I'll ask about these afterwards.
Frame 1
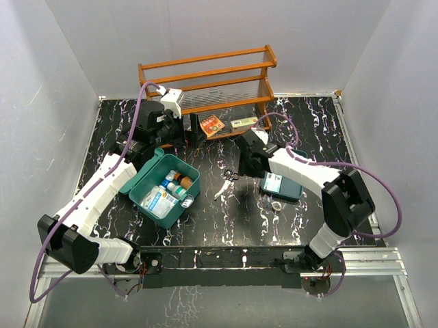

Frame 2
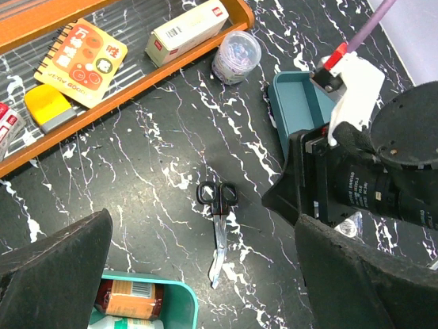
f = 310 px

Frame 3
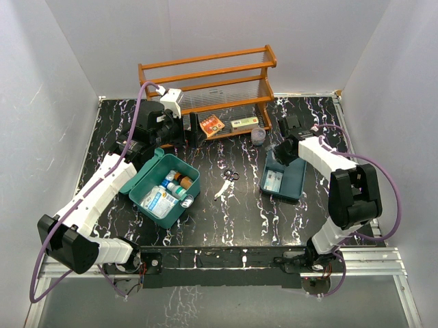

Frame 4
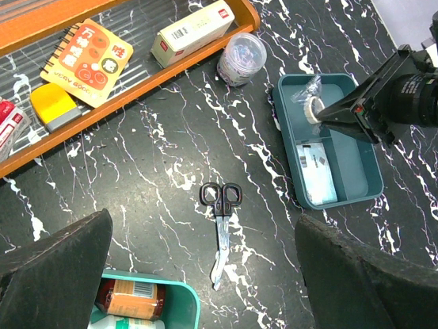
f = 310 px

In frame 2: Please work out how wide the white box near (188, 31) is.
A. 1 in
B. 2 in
B.
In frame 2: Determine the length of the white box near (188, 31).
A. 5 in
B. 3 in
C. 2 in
A.
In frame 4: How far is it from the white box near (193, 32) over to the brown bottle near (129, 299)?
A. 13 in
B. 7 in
A.
